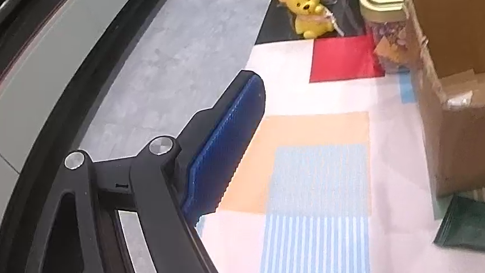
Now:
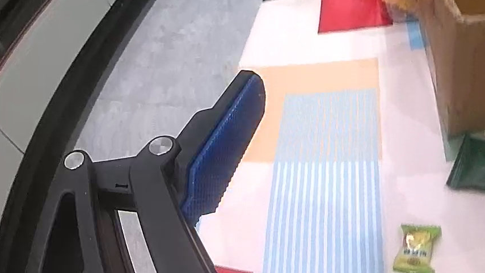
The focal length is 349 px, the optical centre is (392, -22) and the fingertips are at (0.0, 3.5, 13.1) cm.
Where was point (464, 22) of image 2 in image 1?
[450, 109]
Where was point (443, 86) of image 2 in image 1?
[432, 150]
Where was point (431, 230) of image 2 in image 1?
out of view
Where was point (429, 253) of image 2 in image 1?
out of view
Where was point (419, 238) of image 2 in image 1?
out of view
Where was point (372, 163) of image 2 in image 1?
[361, 219]
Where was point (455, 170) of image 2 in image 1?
[443, 229]
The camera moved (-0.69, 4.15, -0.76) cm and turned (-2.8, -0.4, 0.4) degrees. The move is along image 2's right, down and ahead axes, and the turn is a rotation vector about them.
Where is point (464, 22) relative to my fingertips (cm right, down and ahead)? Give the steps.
Same point in image 1: (450, 109)
Lens distortion: too large to triangulate
Depth by eye: about 20.6 cm
Right of the camera = (x - centre x) * depth / focal length = (464 - 392) * 20.6 / 349 = 4.2 cm
Down from the camera = (y - centre y) * depth / focal length = (22 - (-22)) * 20.6 / 349 = 2.6 cm
From the fingertips = (right, down, depth) - fingertips = (4.2, 2.6, 20.6) - (0.0, 3.5, 13.1) = (4.2, -0.9, 7.5) cm
Between the fingers? no
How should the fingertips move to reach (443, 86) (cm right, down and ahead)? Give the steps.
Same point in image 1: (432, 150)
Lens distortion: too large to triangulate
Depth by eye: about 27.5 cm
Right of the camera: about 4.2 cm
Down from the camera: about 8.8 cm
From the fingertips = (right, down, depth) - fingertips = (4.2, 8.8, 27.5) - (0.0, 3.5, 13.1) = (4.2, 5.3, 14.4) cm
Between the fingers? no
